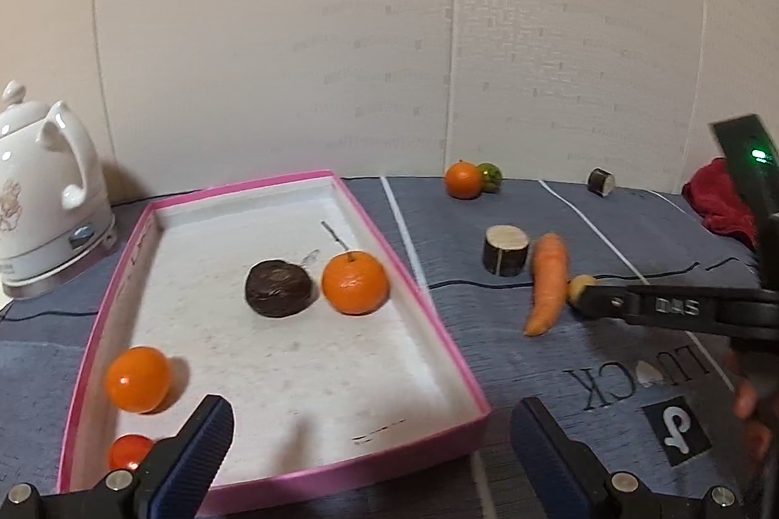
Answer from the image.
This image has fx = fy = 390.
Of the pair the dark round fruit near column 278, row 288 and the pink tray near column 273, row 486, the one farther out is the dark round fruit.
The dark round fruit near column 278, row 288 has a width of 4 centimeters.
